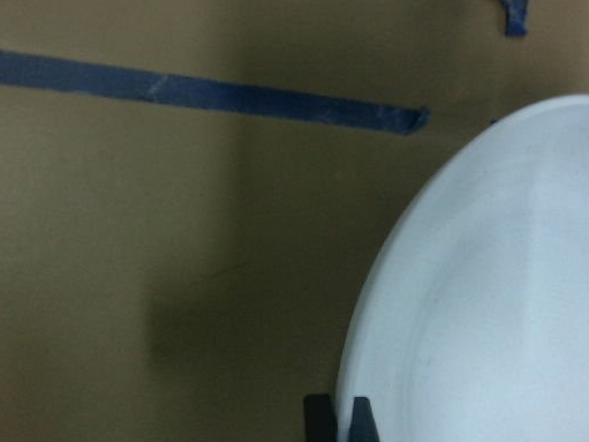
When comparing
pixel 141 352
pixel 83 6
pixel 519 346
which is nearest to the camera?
pixel 83 6

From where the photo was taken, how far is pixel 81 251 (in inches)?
6.94

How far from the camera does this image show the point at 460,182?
0.193 meters

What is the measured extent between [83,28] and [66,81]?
17 mm

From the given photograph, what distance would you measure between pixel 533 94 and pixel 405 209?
0.075 meters

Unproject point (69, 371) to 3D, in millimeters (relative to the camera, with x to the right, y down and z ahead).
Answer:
(-77, 51, 182)

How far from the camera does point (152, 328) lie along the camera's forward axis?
7.43 inches

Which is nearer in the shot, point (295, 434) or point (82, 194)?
point (82, 194)

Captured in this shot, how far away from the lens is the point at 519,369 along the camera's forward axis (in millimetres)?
210

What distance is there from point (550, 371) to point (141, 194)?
17.5cm

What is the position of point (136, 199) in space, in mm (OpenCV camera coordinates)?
(-53, -7, 179)

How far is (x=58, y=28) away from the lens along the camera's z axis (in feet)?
0.537

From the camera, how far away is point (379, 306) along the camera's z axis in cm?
19.4

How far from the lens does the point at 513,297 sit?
8.11 inches

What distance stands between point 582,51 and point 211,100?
162mm

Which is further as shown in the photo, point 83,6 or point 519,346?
point 519,346

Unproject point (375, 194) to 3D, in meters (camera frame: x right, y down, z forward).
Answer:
(0.031, -0.010, 0.208)

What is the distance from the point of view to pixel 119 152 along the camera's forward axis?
0.175 m

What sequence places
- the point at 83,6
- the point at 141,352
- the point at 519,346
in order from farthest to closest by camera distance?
1. the point at 519,346
2. the point at 141,352
3. the point at 83,6

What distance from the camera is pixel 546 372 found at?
215 mm

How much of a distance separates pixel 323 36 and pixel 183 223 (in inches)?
3.23

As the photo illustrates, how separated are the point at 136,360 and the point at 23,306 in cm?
4.2

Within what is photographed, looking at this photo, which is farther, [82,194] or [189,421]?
[189,421]
